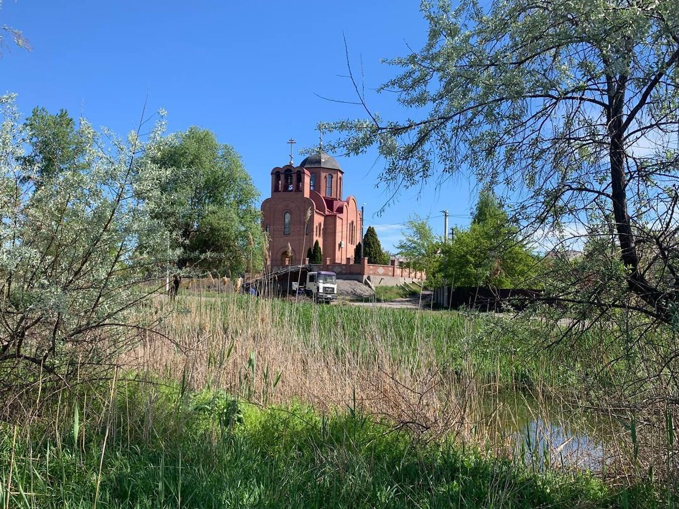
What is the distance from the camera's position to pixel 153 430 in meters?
3.88

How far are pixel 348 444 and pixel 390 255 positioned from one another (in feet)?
194

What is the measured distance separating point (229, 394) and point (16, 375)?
6.65 ft

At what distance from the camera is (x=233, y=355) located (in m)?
6.26

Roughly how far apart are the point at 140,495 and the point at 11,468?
732 mm

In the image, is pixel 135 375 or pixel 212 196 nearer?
pixel 135 375

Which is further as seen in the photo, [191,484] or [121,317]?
[121,317]

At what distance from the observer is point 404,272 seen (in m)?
49.0

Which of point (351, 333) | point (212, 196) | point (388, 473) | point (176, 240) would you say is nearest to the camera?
point (388, 473)

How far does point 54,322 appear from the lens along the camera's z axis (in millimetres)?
3458

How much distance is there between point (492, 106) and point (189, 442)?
3.22 metres

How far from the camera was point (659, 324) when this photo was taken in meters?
3.14

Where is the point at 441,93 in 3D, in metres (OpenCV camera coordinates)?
(0.71, -1.13, 3.68)

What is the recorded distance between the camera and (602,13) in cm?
281

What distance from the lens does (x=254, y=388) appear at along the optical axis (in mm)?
5779

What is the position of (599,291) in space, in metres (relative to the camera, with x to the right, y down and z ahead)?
(1.63, 0.24, 3.30)

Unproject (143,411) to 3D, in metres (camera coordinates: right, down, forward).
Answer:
(-1.61, 1.29, 4.16)

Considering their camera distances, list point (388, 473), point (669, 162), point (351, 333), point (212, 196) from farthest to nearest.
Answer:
point (212, 196) → point (351, 333) → point (388, 473) → point (669, 162)

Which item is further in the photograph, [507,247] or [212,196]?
[212,196]

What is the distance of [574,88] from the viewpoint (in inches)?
128

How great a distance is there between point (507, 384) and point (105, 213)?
533cm

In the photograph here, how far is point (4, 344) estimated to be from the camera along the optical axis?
3592 mm

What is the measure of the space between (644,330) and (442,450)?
5.62ft
